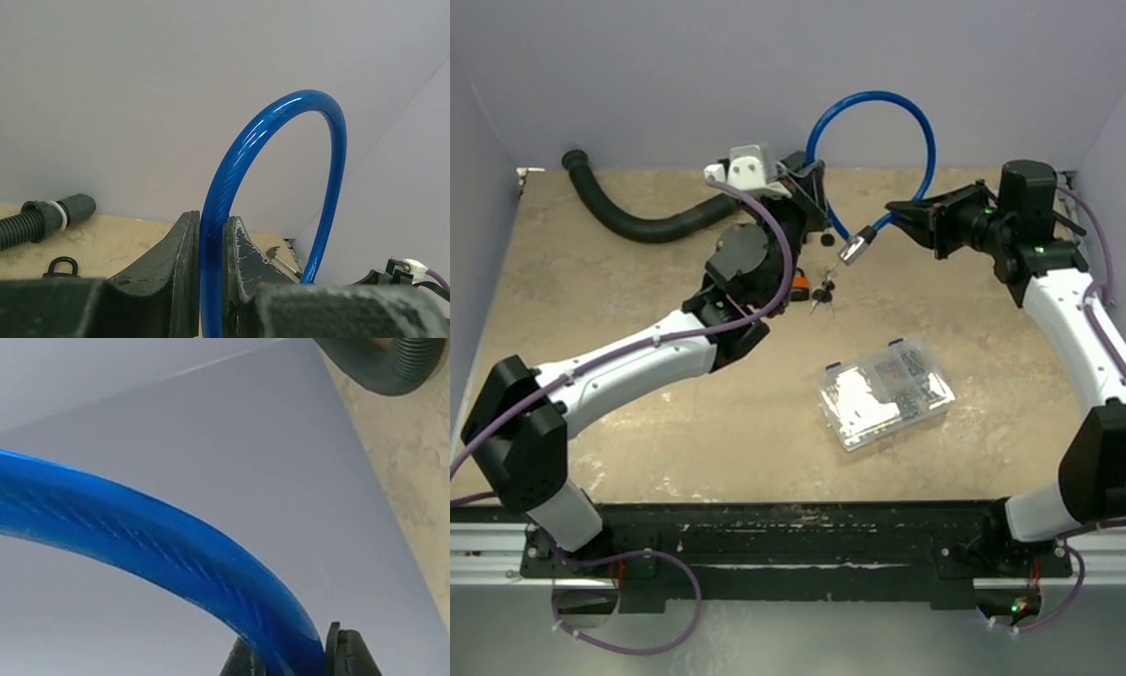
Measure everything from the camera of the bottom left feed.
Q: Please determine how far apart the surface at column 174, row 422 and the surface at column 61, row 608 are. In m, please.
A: 0.297 meters or so.
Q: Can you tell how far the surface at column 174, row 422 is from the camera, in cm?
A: 92.1 centimeters, roughly.
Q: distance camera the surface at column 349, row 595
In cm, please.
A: That's 87.3 centimeters.
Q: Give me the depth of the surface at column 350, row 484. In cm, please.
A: Looks like 90.3 centimeters.
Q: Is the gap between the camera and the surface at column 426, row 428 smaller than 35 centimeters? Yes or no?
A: No
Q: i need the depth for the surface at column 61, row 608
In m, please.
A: I'd estimate 0.873 meters.
